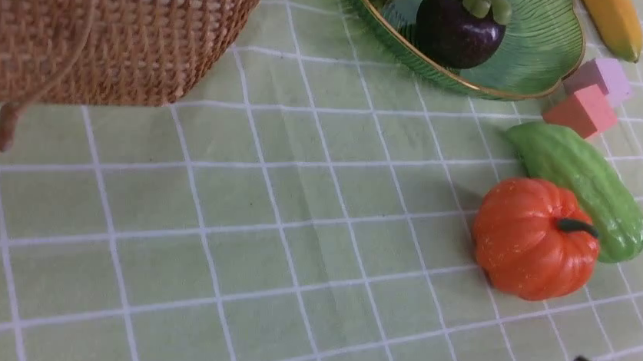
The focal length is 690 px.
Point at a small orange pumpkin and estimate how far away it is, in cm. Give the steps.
Pixel: (535, 236)
Endpoints: (475, 217), (594, 261)
Size in the image = sqrt((594 - 475)^2 + (261 - 217)^2) = 127 px
Real size ≈ 7.9 cm
Distance = focal length * real size / size in the image = 690 * 7.9 / 127 = 42.9 cm
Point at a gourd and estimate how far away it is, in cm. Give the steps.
Pixel: (562, 160)
Endpoints: (530, 122), (638, 253)
Size in the image = sqrt((638 - 530)^2 + (253 - 122)^2) = 170 px
Real size ≈ 11.9 cm
Distance = focal length * real size / size in the image = 690 * 11.9 / 170 = 48.3 cm
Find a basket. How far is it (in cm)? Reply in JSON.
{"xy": [16, 31], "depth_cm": 29.0}
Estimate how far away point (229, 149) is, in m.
0.391
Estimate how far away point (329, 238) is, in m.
0.402
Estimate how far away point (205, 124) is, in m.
0.389
